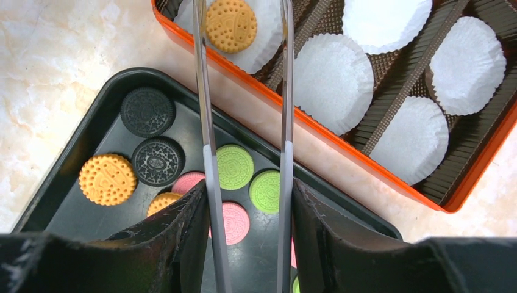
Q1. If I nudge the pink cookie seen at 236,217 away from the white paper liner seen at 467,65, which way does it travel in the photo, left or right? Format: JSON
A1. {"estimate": "left"}

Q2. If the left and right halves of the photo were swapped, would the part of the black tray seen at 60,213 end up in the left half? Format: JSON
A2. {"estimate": "no"}

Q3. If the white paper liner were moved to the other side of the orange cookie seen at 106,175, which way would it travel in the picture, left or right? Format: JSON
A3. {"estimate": "left"}

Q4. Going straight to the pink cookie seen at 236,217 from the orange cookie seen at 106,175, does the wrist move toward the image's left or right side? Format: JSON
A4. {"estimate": "right"}

